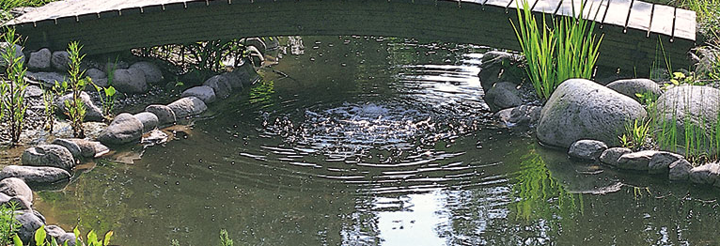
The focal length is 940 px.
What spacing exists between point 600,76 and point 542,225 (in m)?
2.69

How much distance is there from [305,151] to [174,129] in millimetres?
1051

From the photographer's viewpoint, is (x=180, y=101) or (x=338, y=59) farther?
(x=338, y=59)

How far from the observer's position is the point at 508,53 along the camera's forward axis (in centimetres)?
778

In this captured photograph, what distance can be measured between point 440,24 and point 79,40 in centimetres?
289

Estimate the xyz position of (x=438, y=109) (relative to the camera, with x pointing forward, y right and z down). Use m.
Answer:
(7.08, 0.59, -0.10)

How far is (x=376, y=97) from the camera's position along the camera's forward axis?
7.37 metres

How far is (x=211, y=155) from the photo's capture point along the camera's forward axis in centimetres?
611

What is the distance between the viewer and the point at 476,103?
7253mm

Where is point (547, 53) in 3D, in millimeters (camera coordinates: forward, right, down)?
(6854, 1354, -507)

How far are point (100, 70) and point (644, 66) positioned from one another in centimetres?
420

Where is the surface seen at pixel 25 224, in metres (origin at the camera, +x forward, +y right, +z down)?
(4.55, -1.65, 0.50)

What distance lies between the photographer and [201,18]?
7.42 metres

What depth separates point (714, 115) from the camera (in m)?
5.90

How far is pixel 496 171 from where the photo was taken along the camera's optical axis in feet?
19.3

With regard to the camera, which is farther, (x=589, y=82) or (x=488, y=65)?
(x=488, y=65)

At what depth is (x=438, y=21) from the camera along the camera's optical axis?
24.2ft

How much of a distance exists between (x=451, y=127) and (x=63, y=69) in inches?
121

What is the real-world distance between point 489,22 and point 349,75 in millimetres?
1352

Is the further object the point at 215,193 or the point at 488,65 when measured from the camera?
the point at 488,65

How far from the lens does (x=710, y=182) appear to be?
5.59 meters

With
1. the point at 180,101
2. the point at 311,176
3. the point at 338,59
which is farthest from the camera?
the point at 338,59

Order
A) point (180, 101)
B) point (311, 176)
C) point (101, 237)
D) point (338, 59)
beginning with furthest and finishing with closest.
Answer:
point (338, 59) → point (180, 101) → point (311, 176) → point (101, 237)
